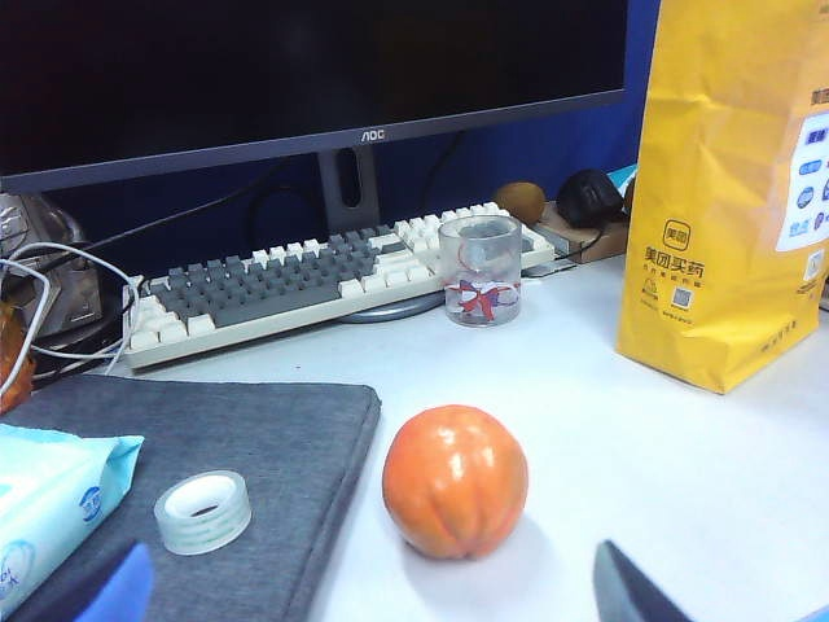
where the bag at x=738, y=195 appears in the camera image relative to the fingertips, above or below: above
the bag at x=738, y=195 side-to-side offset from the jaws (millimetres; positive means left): -204
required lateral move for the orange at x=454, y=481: right
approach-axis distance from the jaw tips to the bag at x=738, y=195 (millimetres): 300
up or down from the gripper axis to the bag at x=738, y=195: down
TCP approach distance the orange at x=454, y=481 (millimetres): 140
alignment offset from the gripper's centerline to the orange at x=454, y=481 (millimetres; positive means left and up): (-21, -125)
